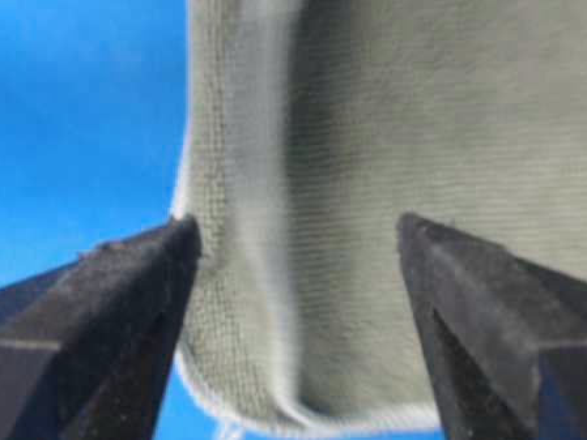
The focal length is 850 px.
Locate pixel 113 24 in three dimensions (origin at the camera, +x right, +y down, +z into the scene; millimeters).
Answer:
(-54, -58, 252)

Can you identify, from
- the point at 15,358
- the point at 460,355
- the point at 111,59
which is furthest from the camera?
the point at 111,59

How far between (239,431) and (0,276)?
87mm

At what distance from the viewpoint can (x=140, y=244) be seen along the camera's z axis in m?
0.132

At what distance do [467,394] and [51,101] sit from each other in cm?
17.6

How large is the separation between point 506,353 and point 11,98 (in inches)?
7.93

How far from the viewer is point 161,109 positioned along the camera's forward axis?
0.253 metres

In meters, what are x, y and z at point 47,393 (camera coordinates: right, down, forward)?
(-0.024, 0.017, 0.085)

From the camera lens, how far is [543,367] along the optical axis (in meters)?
0.085

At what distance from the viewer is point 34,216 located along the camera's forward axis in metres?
0.259

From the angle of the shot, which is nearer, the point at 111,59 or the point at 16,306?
the point at 16,306

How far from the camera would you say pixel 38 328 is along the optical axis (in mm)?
93

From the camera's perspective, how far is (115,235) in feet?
0.843

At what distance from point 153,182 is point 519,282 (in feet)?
0.538

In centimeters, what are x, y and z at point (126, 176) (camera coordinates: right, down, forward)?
(-5.0, -1.3, 25.5)

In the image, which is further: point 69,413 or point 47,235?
point 47,235

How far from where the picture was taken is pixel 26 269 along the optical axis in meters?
0.259

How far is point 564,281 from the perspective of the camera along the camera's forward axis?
10.8cm

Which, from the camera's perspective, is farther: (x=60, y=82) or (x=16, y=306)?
(x=60, y=82)

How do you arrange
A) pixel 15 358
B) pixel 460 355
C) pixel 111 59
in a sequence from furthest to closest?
pixel 111 59, pixel 460 355, pixel 15 358

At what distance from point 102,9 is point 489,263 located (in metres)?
0.172

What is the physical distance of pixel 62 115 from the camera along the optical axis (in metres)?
0.255
